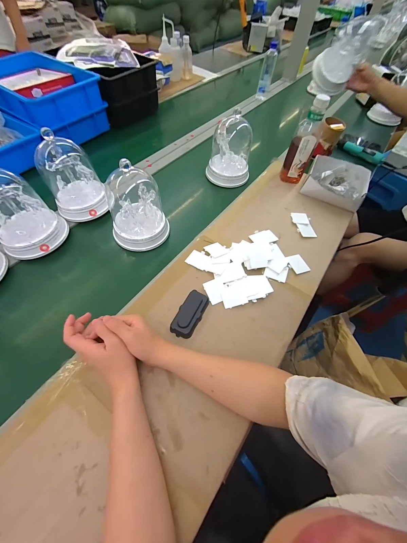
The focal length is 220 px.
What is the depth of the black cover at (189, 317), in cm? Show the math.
Opposite edges: (201, 293), (177, 336)
True size ≈ 10.9 cm
Apparent size = sqrt((201 - 177)^2 + (336 - 293)^2) = 49 px
Distance = focal length * true size / apparent size = 220 * 10.9 / 49 = 48.9 cm
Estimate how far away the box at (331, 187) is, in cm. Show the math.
Opposite edges: (308, 172), (366, 193)
True size ≈ 21.1 cm
Apparent size = sqrt((366 - 308)^2 + (193 - 172)^2) = 62 px
Distance = focal length * true size / apparent size = 220 * 21.1 / 62 = 74.9 cm
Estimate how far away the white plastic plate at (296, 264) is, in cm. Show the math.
Opposite edges: (286, 257), (310, 270)
True size ≈ 7.3 cm
Apparent size = sqrt((310 - 286)^2 + (270 - 257)^2) = 27 px
Distance = focal length * true size / apparent size = 220 * 7.3 / 27 = 59.5 cm
